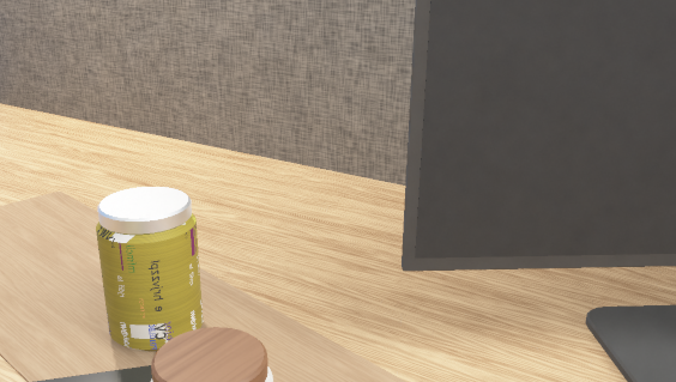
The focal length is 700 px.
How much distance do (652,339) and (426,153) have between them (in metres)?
0.290

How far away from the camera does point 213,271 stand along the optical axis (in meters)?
0.756

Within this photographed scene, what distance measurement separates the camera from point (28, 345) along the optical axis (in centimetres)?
61.5

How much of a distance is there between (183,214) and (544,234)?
11.55 inches

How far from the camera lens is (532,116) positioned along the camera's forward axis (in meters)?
0.510

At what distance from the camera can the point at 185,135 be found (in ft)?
3.933

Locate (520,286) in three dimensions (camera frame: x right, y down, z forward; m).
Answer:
(0.192, 0.101, 0.732)

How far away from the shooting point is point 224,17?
3.547ft

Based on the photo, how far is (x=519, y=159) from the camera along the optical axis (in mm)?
522

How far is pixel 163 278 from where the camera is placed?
0.582 meters

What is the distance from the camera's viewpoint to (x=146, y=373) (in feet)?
1.855

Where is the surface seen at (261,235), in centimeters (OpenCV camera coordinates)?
(-9.2, 5.4, 84.4)

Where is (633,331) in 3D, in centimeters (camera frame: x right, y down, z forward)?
(26.9, 12.8, 63.5)

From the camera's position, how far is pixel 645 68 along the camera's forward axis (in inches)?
19.81
